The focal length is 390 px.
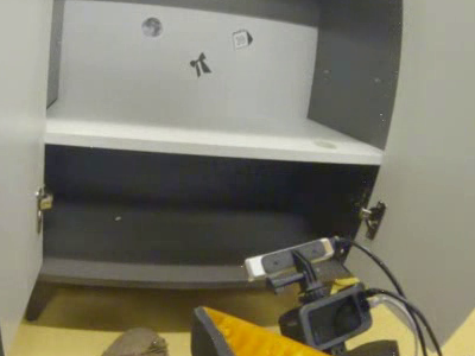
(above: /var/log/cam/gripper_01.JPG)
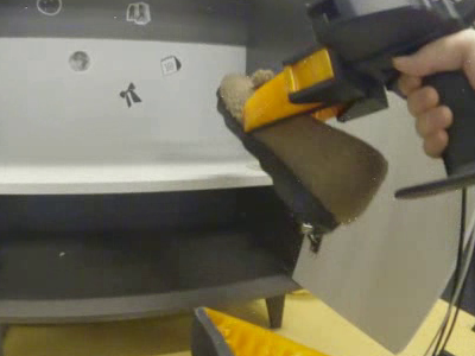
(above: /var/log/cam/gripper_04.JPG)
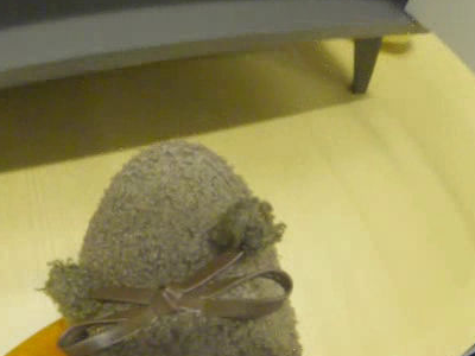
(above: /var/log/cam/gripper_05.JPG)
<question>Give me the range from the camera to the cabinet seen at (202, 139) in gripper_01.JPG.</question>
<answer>457 millimetres</answer>
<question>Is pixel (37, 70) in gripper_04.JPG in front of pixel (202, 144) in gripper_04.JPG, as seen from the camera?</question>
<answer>yep</answer>
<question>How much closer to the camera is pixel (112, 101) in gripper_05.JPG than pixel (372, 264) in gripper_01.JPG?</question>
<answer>224 millimetres</answer>
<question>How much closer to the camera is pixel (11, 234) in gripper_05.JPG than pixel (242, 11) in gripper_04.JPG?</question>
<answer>469 millimetres</answer>
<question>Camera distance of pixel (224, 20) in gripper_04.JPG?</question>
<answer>686 millimetres</answer>
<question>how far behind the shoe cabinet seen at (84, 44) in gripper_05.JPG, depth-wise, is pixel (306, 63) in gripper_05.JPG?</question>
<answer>221 millimetres</answer>
